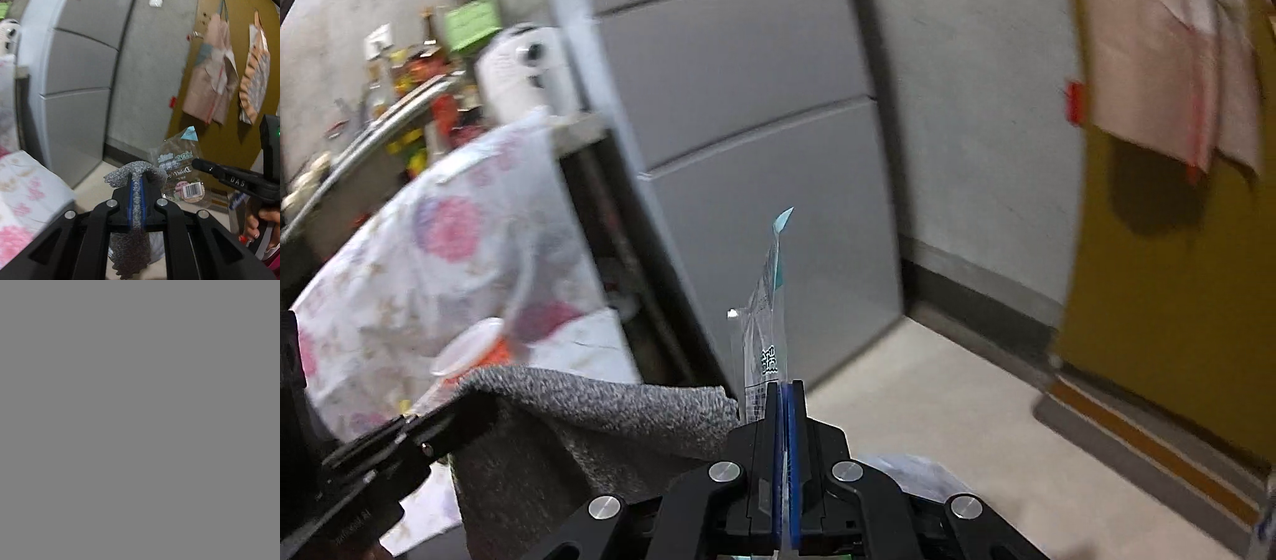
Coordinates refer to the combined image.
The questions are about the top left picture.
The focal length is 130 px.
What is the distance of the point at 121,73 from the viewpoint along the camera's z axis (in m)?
0.846

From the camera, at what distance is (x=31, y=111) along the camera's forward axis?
0.440 metres

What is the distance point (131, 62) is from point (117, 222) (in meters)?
0.936

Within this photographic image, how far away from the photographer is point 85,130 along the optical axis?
0.717 metres

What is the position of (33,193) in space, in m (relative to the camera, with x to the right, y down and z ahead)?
(-0.229, 0.114, 0.198)

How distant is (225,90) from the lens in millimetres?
597

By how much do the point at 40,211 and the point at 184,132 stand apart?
0.315 metres

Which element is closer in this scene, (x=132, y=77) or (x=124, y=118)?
(x=132, y=77)

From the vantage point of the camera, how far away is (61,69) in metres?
0.402

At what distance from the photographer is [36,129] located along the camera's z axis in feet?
1.535

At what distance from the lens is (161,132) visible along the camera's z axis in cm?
92.6

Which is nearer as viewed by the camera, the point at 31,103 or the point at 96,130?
the point at 31,103

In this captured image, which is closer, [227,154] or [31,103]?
[31,103]

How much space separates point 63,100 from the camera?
477 mm

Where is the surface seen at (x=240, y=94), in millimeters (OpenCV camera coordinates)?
(596, -276, 584)

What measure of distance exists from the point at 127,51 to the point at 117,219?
970 millimetres

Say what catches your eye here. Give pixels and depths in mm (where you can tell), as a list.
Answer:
- table (28,194): 193 mm
- grey knitted cloth (134,248)
- yellow door (222,134): 730 mm

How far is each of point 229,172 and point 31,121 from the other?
2.314ft
